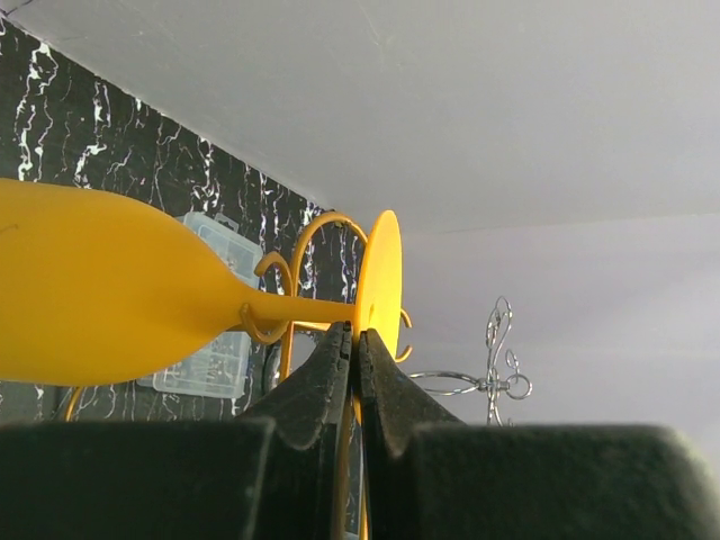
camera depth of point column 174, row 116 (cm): 58.6
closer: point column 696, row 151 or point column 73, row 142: point column 73, row 142
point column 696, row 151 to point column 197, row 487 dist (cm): 76.0
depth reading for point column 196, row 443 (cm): 3.2
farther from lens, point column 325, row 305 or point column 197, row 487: point column 325, row 305
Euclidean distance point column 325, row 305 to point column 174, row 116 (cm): 52.8
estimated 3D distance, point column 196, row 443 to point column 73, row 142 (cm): 52.9
